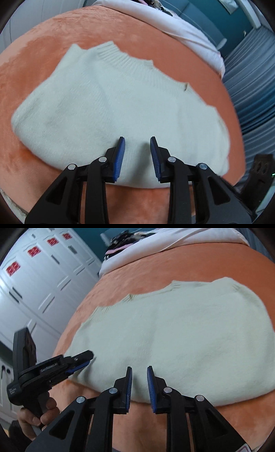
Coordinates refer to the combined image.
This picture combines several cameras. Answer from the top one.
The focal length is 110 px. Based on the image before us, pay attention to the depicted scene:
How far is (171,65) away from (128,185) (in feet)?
1.311

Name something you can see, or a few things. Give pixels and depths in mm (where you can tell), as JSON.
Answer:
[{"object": "orange plush bed cover", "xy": [51, 34]}, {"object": "cream knitted sweater", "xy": [120, 103], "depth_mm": 154}]

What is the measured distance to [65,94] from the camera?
113 mm

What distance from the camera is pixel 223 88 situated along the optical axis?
86.7 centimetres

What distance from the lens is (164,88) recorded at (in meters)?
0.232

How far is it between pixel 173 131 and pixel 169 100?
0.234 feet

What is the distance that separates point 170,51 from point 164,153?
0.524 m

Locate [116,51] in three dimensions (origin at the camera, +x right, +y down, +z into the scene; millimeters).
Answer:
(-47, -136, 207)

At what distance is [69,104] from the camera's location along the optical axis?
4.50 inches

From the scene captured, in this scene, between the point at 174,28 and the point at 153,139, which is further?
the point at 174,28

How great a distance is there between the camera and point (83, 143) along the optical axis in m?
0.106

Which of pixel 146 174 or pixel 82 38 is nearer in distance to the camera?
pixel 146 174

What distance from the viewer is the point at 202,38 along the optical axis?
74.6cm

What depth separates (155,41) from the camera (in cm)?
43.0

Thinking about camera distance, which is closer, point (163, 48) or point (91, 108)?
point (91, 108)

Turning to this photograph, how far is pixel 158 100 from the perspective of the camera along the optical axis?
0.648 feet

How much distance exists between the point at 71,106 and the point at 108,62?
0.382 feet

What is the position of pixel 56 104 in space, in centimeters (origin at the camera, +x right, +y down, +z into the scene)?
(-9.9, -0.9, 10.1)
